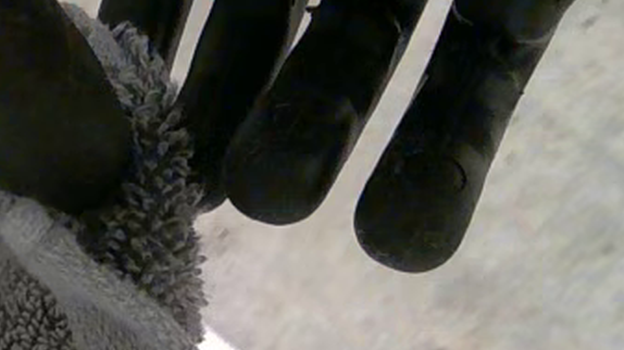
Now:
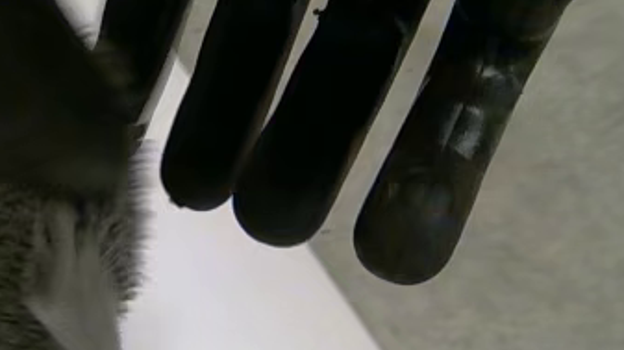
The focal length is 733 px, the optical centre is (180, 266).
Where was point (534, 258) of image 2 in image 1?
out of view
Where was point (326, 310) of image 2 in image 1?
out of view
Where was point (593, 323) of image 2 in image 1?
out of view
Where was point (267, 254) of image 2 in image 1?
out of view
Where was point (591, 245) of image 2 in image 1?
out of view
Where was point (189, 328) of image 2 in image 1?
out of view
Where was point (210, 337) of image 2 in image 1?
out of view
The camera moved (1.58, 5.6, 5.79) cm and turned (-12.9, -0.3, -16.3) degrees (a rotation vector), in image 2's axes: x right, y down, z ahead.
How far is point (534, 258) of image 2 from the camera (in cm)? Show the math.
Same point in image 1: out of view, so can't triangulate
Estimated depth ≈ 53.0 cm
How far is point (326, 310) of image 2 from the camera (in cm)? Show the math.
Same point in image 1: out of view, so can't triangulate
Estimated depth ≈ 54.6 cm
